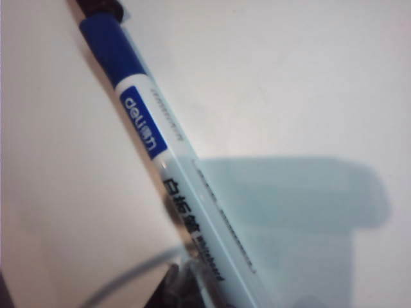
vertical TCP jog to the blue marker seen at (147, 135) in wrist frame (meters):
0.031 up
